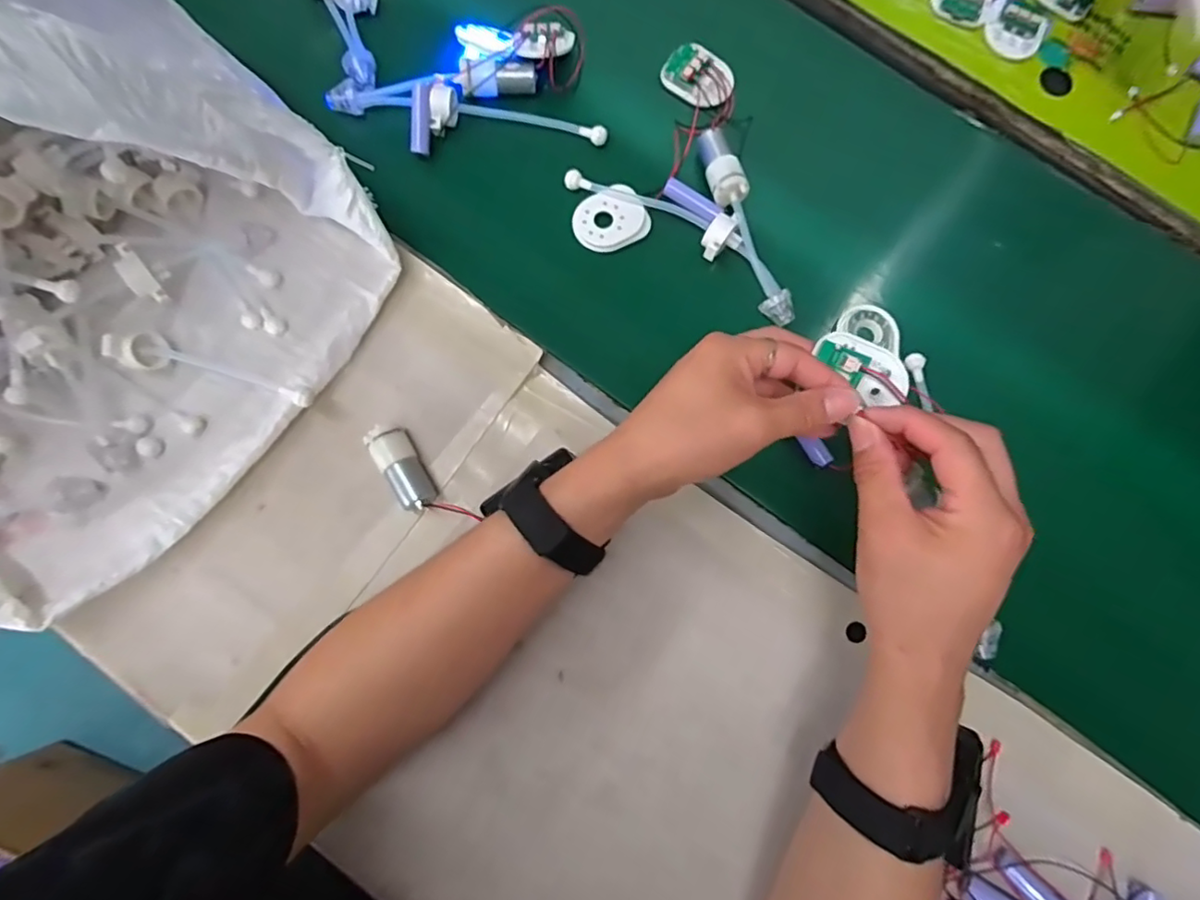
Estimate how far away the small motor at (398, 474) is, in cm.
40.3
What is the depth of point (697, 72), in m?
0.477
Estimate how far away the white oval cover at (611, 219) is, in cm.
45.1
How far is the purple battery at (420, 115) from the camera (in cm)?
44.7
